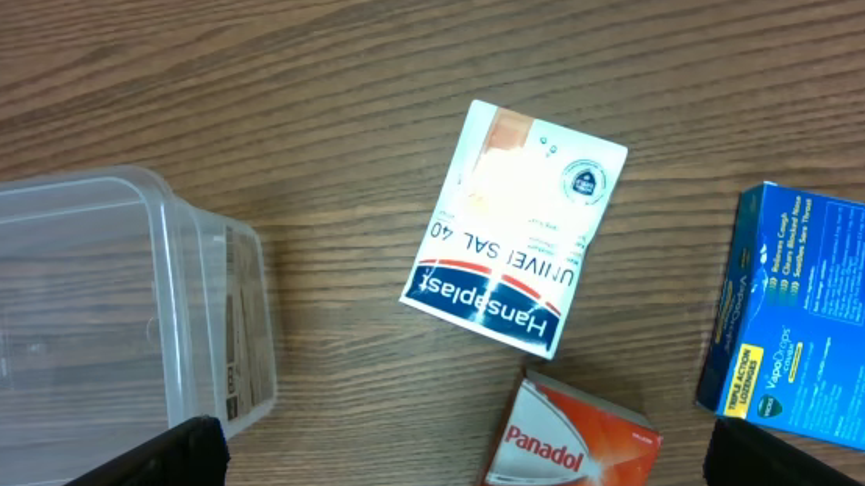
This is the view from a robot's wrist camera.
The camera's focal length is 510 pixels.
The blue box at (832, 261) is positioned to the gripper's right.
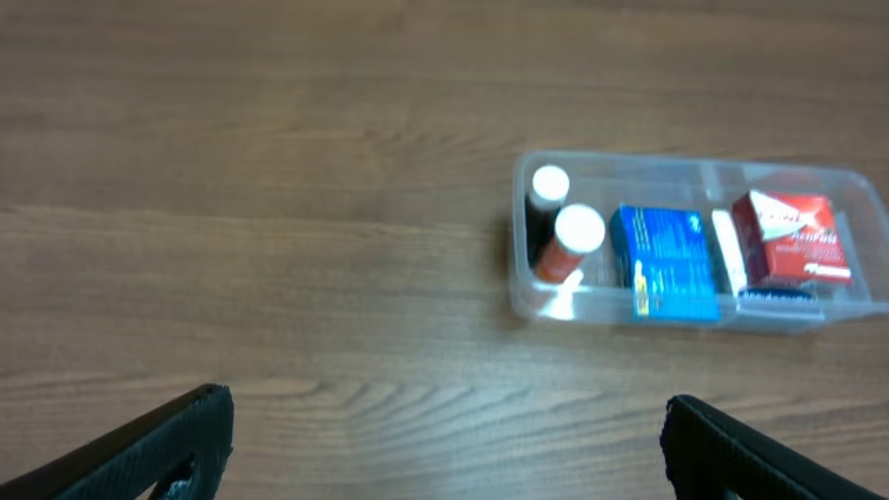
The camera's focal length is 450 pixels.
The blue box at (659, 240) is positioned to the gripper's right.
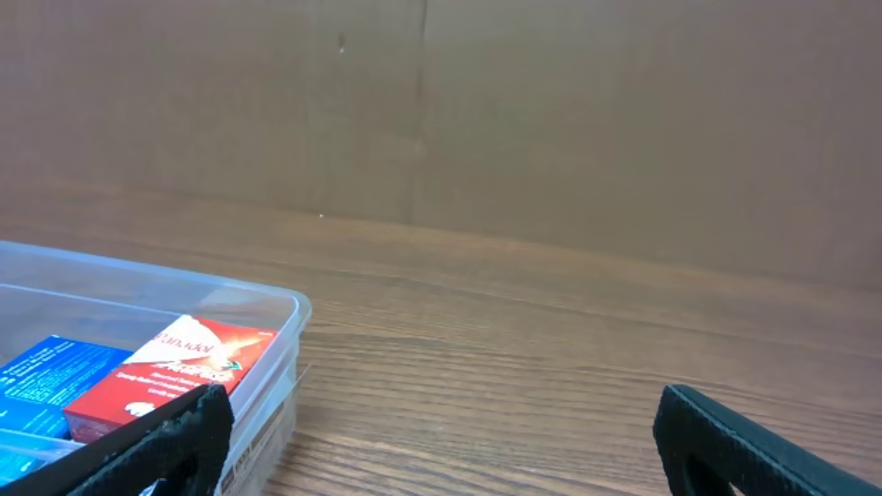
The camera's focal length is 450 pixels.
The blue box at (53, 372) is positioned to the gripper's left.
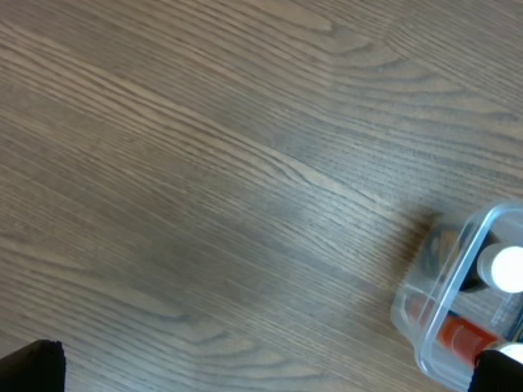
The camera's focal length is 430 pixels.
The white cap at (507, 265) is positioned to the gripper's right.
